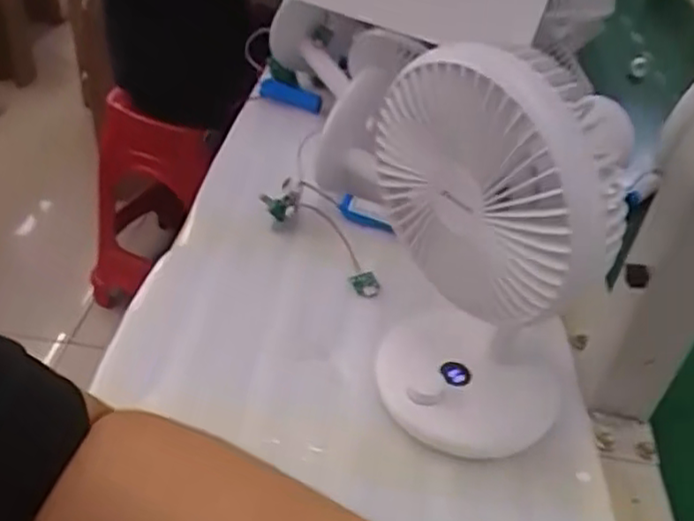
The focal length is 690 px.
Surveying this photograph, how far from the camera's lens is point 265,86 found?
82.8cm

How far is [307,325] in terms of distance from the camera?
486 mm

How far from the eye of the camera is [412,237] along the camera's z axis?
13.87 inches

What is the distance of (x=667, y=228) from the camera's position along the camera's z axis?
35.1 centimetres

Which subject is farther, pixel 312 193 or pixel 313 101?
pixel 313 101

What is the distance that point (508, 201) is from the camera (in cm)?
28.2

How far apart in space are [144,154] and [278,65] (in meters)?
0.710

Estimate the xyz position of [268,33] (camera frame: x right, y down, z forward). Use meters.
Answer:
(-0.088, -0.257, 0.775)

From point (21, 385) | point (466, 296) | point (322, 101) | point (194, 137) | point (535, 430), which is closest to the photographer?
point (21, 385)

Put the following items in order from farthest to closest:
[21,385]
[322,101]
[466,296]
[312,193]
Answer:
[322,101] → [312,193] → [466,296] → [21,385]

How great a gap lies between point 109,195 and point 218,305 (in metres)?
1.097

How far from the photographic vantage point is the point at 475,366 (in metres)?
0.422

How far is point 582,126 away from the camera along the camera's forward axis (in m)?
0.285

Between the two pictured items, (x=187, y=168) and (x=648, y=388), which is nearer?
(x=648, y=388)

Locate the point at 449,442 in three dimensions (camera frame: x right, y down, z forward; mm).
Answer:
(57, 102, 383)

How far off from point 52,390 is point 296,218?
31.0 centimetres

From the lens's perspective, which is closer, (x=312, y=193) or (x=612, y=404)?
(x=612, y=404)

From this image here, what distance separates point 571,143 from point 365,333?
20.1cm

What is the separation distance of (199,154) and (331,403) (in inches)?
37.51

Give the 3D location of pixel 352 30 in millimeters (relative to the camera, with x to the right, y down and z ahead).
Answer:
(6, -229, 683)

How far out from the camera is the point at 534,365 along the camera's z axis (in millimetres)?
427

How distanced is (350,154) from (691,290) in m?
0.292

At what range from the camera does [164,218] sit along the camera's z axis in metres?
1.912
